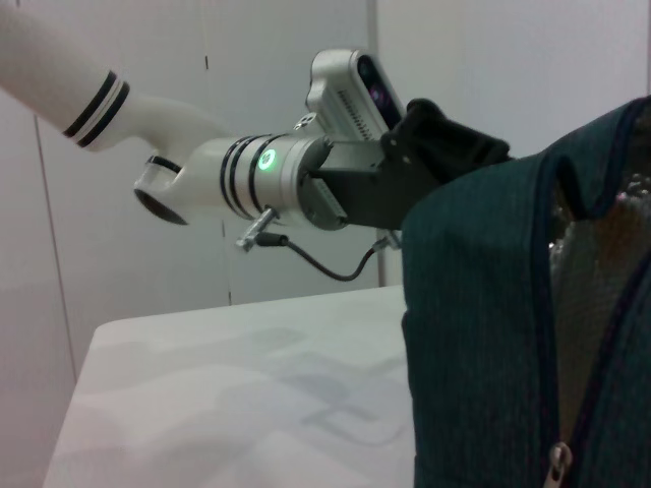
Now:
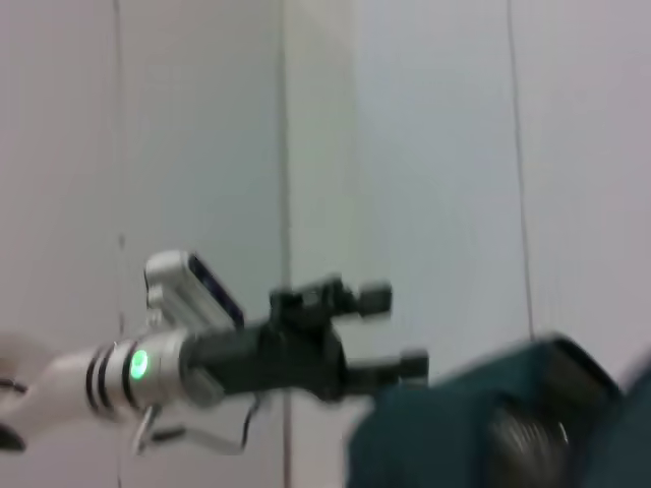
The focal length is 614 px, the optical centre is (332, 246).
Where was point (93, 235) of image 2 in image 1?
[184, 56]
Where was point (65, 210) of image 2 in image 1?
[155, 30]
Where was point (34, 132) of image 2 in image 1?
out of view
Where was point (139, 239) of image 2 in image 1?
[230, 59]
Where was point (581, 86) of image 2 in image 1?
out of view
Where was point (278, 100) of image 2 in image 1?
out of view
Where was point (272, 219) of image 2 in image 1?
[364, 31]
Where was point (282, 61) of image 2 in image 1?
out of view
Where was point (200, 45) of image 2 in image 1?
out of view
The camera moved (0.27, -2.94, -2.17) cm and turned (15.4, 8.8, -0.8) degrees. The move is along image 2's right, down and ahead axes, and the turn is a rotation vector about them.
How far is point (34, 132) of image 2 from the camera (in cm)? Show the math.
In image 1: out of view, so can't triangulate
Depth ≈ 124.6 cm
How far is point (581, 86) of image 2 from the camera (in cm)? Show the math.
In image 1: out of view, so can't triangulate
Depth ≈ 61.5 cm
